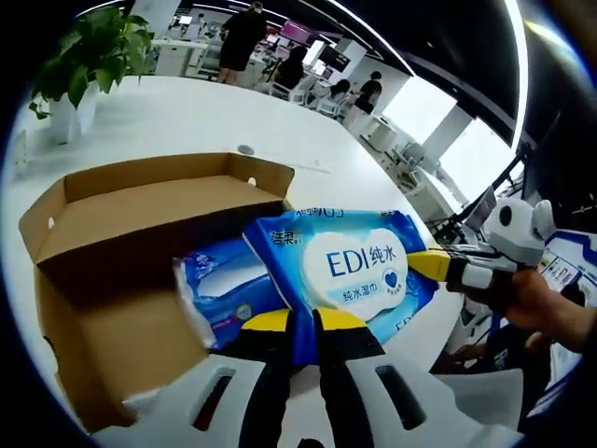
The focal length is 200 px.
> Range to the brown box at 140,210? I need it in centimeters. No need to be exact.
14 cm.
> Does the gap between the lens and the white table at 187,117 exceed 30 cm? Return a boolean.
True
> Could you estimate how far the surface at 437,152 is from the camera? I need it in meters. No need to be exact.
3.89 m.
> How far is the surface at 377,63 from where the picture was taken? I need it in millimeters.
4486 mm.
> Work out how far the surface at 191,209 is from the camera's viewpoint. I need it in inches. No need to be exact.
6 in.
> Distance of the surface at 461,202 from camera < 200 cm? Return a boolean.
False
